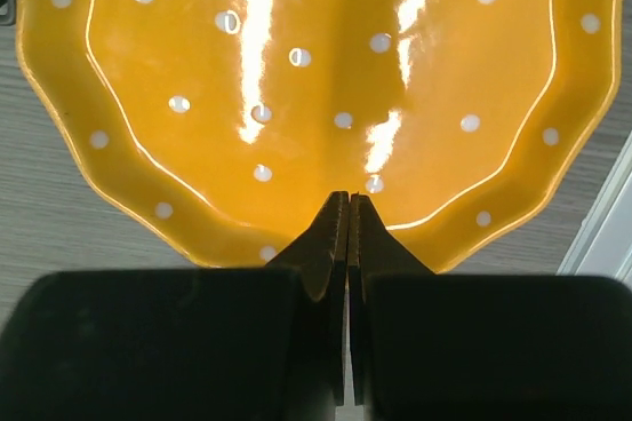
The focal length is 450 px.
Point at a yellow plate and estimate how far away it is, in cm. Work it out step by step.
Location: (248, 45)
Edge pixels: (24, 71), (618, 71)
Apparent span = 618 - 24 = 594 px
True span ≈ 19.5 cm
Depth = focal length * true span / apparent span = 450 * 19.5 / 594 = 14.8 cm
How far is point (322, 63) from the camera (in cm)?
16.4
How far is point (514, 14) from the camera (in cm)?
15.6
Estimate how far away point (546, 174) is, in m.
0.167
